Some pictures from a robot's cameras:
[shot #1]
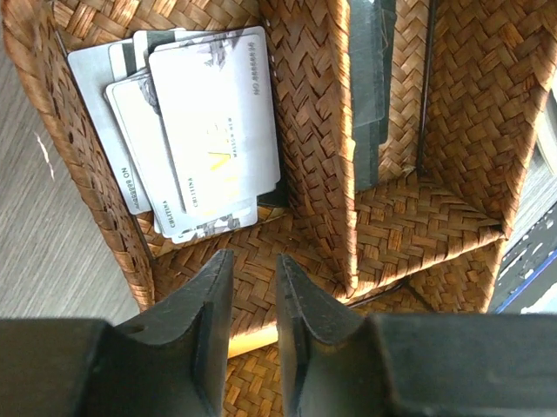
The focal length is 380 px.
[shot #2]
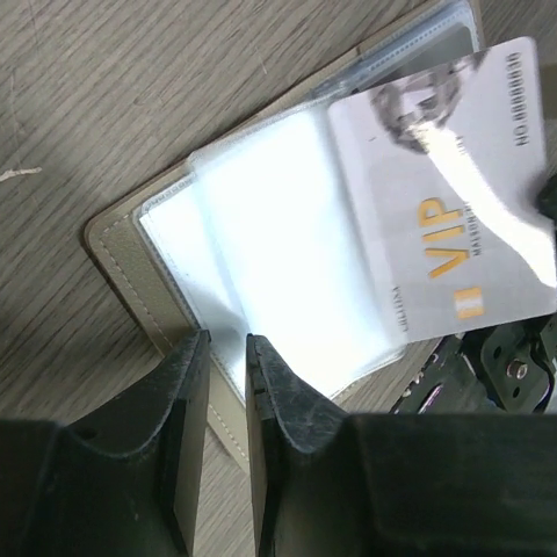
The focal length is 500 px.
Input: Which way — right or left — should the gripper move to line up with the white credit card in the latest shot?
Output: right
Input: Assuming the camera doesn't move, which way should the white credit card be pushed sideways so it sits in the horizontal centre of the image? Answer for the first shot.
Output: right
